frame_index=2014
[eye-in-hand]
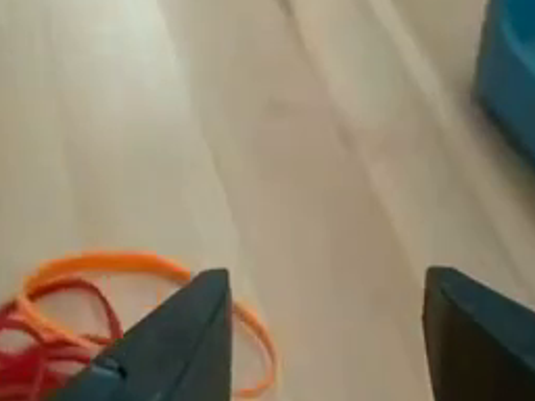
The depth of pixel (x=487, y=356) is 82 mm.
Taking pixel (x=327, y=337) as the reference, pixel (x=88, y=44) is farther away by 65 mm.
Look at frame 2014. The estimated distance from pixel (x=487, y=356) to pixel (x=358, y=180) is 148 mm.
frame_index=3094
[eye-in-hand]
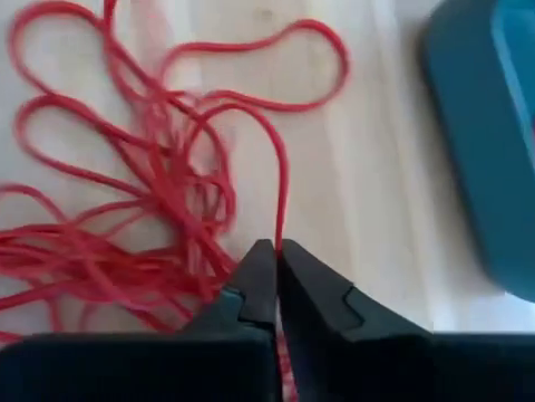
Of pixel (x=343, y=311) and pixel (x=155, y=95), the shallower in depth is pixel (x=343, y=311).
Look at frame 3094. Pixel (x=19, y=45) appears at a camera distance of 108 mm.
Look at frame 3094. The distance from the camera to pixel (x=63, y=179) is 109 mm.
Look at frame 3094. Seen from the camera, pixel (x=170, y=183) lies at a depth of 119 mm.
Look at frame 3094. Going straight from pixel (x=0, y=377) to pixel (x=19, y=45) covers 113 mm.
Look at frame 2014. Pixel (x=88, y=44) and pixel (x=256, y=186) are 92 mm apart.
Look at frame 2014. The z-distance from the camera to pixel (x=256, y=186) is 224 mm.
